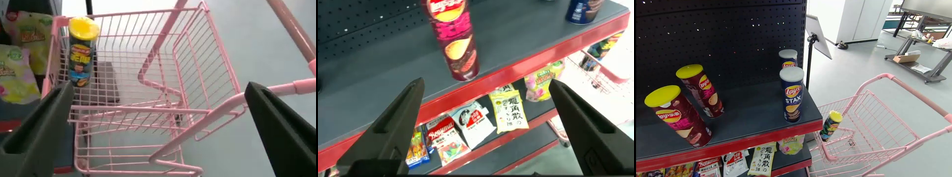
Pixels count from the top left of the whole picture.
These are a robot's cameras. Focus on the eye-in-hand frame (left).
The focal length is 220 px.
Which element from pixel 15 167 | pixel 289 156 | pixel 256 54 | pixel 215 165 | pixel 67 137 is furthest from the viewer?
pixel 256 54

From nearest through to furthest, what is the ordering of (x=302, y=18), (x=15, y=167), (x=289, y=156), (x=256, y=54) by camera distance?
(x=15, y=167) → (x=289, y=156) → (x=256, y=54) → (x=302, y=18)

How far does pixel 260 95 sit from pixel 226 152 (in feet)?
4.14

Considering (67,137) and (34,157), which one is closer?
(34,157)

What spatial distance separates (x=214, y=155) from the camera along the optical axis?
125.5 centimetres

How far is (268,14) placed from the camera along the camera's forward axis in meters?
2.18

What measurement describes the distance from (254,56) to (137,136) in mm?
1190

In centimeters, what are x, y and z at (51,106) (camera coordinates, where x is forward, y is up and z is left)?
(9.5, -0.8, 4.7)

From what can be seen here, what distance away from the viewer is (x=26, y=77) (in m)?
0.62

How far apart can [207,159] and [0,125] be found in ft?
3.24

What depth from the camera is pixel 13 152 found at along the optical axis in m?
0.07

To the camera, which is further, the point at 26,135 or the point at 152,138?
the point at 152,138

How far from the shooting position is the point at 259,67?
5.937 ft

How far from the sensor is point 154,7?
2.01 m

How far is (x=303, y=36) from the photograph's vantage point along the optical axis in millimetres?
508

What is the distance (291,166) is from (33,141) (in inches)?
3.72

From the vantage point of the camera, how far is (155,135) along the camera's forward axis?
1.25 metres

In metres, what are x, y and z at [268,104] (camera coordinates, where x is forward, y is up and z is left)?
(0.106, -0.008, -0.049)

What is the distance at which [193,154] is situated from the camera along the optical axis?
1.24 metres

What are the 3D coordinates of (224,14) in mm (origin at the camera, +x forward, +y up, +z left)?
(2065, 648, -577)

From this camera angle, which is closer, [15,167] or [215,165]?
[15,167]

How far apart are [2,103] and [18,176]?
76.7 cm

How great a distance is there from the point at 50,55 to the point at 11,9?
26.2cm
